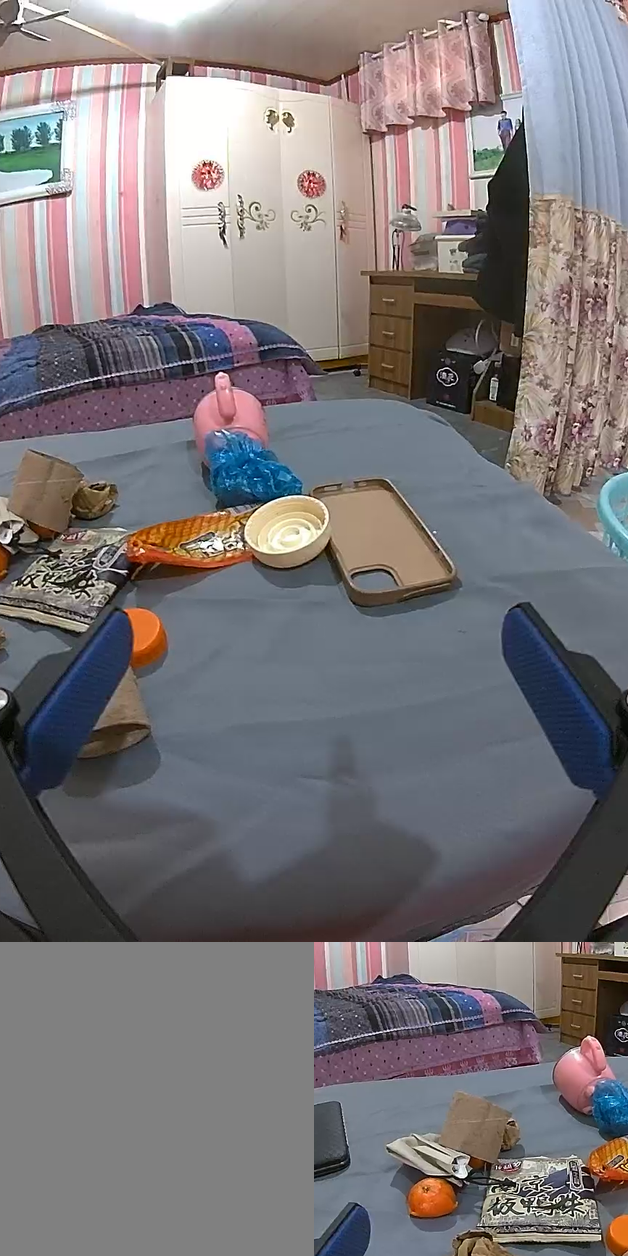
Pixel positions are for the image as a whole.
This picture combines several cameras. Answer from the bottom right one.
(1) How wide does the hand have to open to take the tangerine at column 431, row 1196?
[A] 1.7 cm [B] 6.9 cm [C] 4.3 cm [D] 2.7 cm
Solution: C
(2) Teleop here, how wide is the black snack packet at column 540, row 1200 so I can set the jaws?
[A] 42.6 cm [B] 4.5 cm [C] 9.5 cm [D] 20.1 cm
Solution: C
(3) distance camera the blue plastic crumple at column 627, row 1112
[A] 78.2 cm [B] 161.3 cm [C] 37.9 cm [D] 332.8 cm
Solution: C
